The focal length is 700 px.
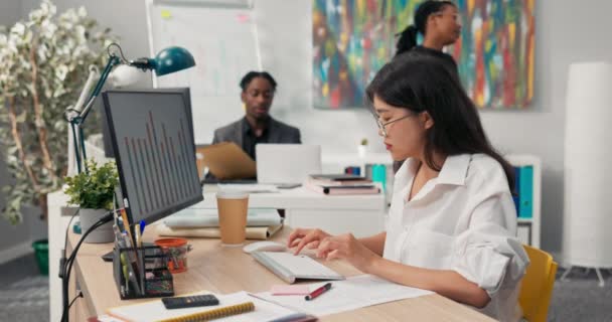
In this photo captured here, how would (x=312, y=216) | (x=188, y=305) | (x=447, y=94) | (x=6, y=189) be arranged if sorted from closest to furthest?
(x=188, y=305) < (x=447, y=94) < (x=312, y=216) < (x=6, y=189)

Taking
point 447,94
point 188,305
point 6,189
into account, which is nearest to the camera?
point 188,305

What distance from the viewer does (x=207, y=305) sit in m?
1.15

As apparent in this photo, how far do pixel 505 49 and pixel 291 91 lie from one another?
143 centimetres

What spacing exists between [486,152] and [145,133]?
740mm

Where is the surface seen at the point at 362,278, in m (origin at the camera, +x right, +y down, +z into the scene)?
(0.11, 0.23, 1.38)

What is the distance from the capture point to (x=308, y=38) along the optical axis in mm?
4652

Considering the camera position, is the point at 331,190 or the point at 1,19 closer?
the point at 331,190

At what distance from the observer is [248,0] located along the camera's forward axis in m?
4.60

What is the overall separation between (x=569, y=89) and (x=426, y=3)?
106 centimetres

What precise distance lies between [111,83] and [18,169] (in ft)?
2.42

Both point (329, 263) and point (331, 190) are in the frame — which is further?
point (331, 190)

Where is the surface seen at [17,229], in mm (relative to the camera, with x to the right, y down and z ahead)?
(-1869, 447, 4559)

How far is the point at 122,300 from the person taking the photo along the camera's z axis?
1.24 m

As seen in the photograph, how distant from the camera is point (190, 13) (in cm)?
446

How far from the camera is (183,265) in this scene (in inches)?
58.0

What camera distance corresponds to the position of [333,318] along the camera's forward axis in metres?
1.12

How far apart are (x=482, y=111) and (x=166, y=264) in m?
3.67

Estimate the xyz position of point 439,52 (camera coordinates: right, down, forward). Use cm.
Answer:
(66, -54, 349)

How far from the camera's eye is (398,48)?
3881 millimetres

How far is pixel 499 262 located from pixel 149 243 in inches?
33.3

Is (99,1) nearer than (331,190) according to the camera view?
No

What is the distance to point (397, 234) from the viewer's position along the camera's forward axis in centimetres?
165
